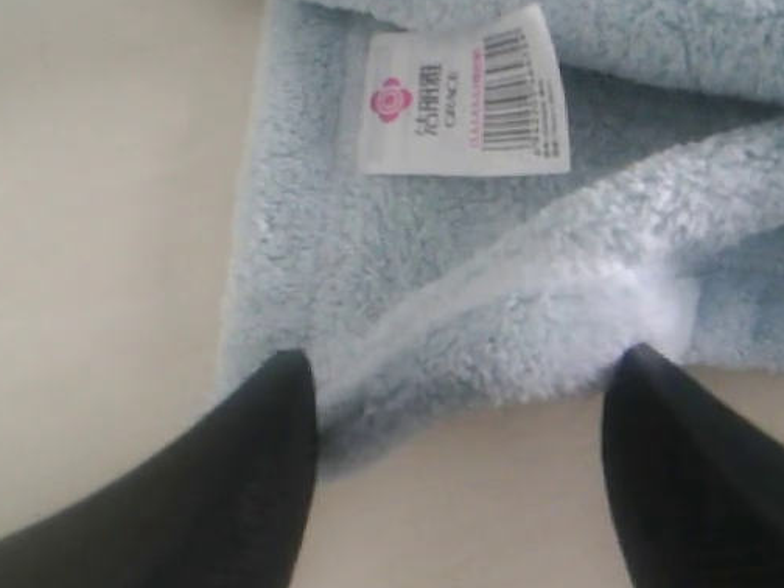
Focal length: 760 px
Operator: What advance is still needed to bring the fingertips level with the label?
Options: 0.034 meters | 0.056 meters
Robot: 0.056 meters
Operator: wrist cam: the label above or below the jaws' center line, how far
Options: up: 0.042 meters | down: 0.042 meters
Robot: up: 0.042 meters
